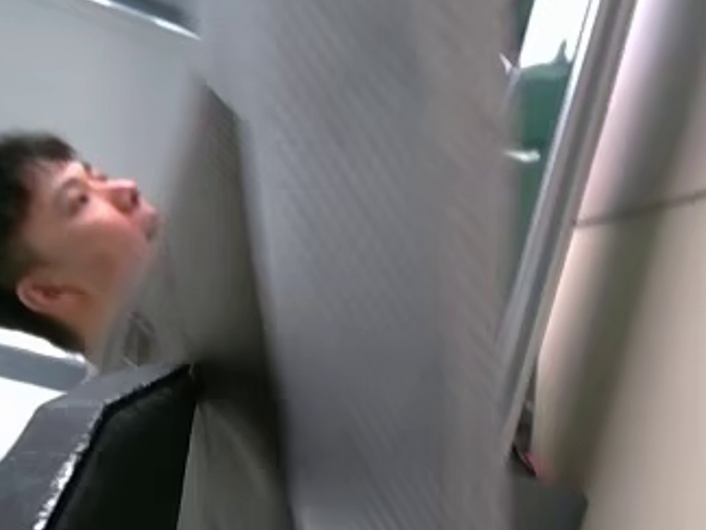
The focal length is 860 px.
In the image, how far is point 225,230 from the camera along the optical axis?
0.096 meters

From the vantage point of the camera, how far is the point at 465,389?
8.0 centimetres

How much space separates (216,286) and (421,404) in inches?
1.17

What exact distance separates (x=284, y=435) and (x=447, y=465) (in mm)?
21

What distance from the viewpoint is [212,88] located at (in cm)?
9.3

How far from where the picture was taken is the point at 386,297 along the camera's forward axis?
0.082 meters

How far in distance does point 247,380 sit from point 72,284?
0.789m

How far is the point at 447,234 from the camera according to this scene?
0.260 ft

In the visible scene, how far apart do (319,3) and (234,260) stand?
0.093 ft

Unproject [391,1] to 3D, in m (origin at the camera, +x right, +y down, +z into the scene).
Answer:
(0.004, -0.023, 0.079)

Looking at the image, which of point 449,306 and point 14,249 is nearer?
point 449,306

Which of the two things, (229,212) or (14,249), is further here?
(14,249)

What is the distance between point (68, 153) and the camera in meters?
0.882

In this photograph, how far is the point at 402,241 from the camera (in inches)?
3.17

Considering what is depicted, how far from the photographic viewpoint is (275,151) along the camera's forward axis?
0.278ft

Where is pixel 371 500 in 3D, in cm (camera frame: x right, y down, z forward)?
(0.2, 2.4, 8.5)

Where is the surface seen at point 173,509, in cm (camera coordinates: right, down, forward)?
(-1.9, 2.6, 8.9)

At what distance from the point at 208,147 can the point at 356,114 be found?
0.023 metres

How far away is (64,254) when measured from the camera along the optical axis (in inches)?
33.13
